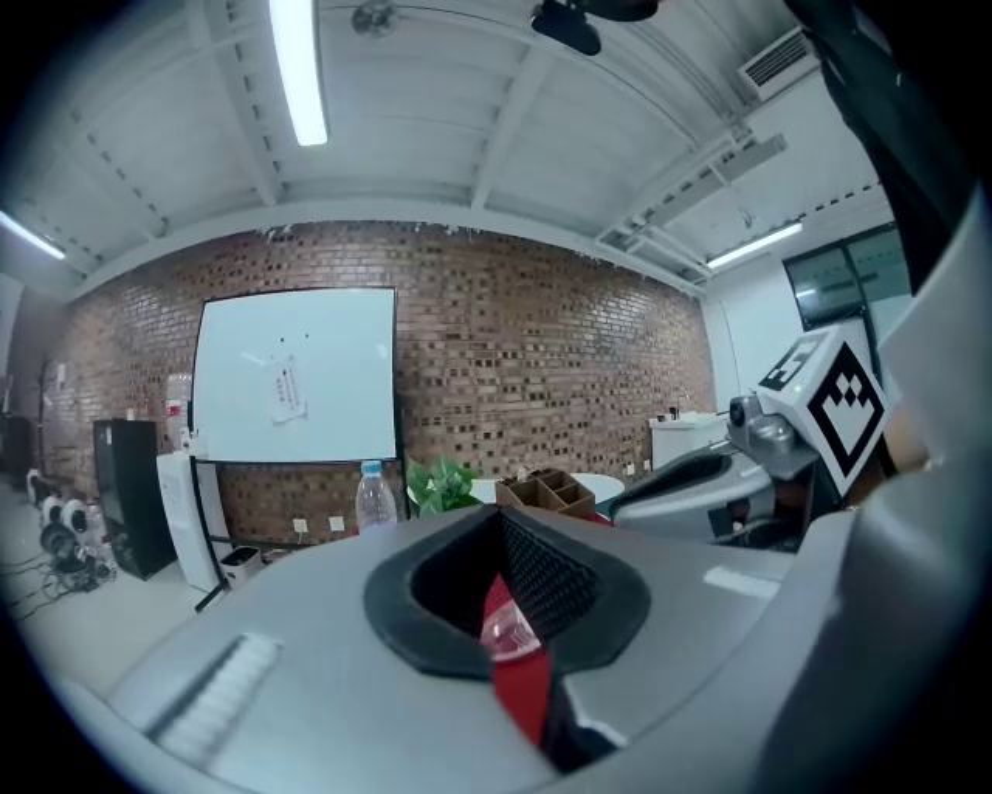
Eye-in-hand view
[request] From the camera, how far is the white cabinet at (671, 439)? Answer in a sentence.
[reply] The white cabinet at (671, 439) sits 191.0cm from the camera.
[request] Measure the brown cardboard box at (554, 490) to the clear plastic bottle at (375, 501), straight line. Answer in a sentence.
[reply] The actual distance between the brown cardboard box at (554, 490) and the clear plastic bottle at (375, 501) is close to 46.3cm.
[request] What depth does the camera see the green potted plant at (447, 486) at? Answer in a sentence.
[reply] Looking through the camera, the green potted plant at (447, 486) is about 48.0cm away.
